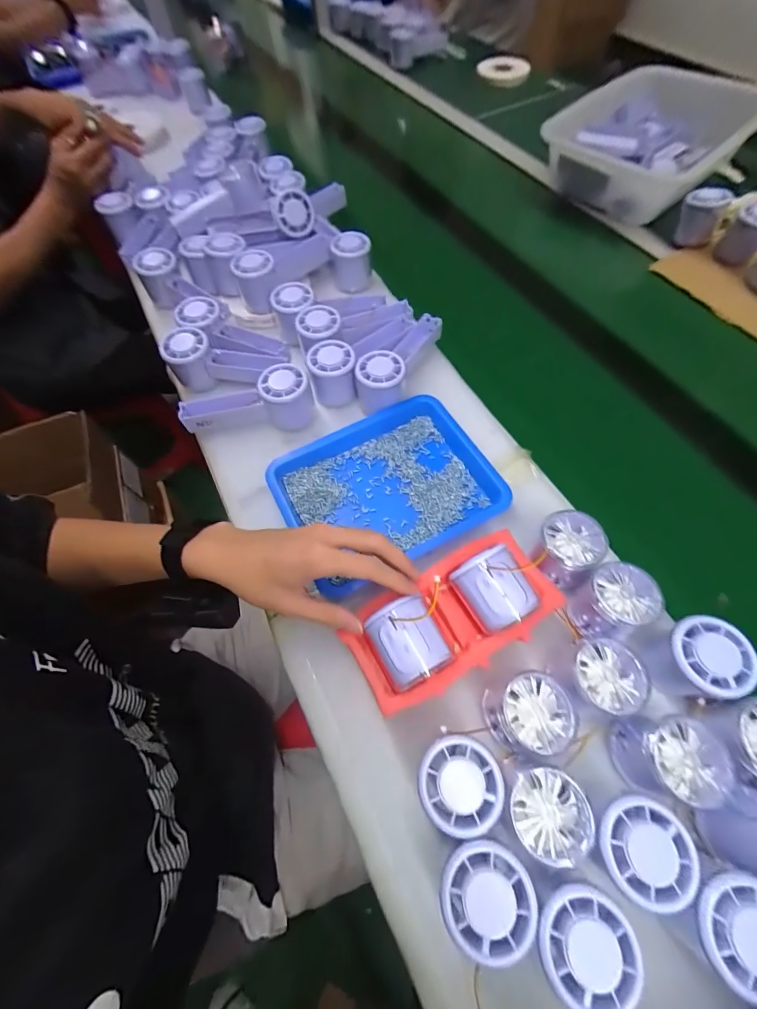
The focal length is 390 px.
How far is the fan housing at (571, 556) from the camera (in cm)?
36.8
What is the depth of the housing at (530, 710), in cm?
31.2
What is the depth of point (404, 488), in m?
0.416
